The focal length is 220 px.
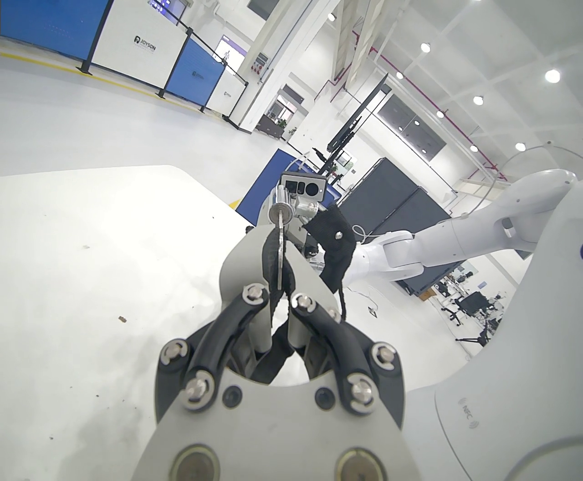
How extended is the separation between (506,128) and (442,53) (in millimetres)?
2441

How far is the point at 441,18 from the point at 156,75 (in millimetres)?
5783

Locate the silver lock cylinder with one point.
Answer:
(283, 212)

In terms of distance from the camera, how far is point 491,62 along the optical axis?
158.37 inches

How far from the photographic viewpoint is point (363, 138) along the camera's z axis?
637.6 cm

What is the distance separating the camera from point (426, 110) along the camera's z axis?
603.2cm

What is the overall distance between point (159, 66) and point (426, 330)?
6263 millimetres

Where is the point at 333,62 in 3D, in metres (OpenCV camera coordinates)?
(1.677, -5.588, 6.449)

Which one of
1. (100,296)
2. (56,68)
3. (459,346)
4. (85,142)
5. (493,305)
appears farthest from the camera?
(493,305)

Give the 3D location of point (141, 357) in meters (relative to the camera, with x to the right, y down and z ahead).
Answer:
(-0.170, 0.141, 0.261)

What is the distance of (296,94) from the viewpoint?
6849 millimetres

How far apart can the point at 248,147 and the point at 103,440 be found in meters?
5.533

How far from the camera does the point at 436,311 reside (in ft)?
16.589

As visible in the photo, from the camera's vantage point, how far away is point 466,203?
6.152 metres

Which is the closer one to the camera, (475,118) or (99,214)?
(99,214)

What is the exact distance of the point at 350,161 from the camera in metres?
6.328

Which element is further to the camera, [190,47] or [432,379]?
[190,47]

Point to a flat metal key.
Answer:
(281, 254)

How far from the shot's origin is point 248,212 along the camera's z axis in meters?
1.303
